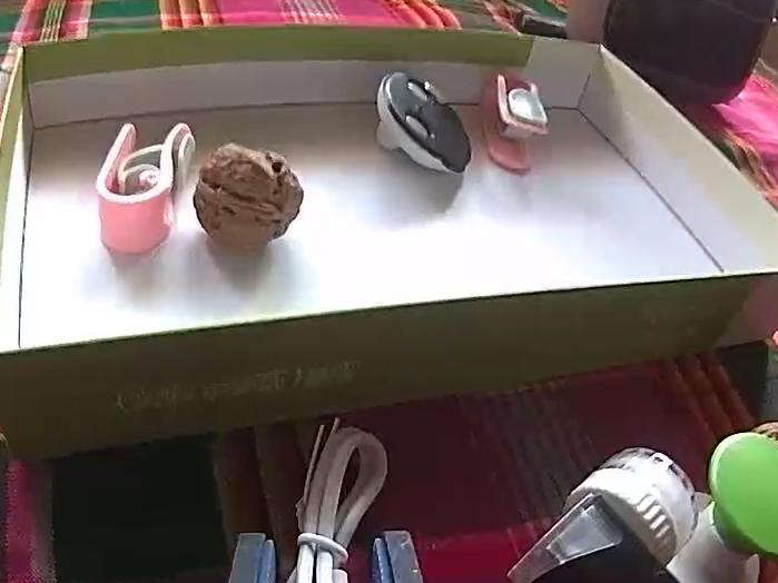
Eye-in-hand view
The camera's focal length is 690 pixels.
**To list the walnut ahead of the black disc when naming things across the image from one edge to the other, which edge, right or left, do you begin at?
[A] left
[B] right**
A

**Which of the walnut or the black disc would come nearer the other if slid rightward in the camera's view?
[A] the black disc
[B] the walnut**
B

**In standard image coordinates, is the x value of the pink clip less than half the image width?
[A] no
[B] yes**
B

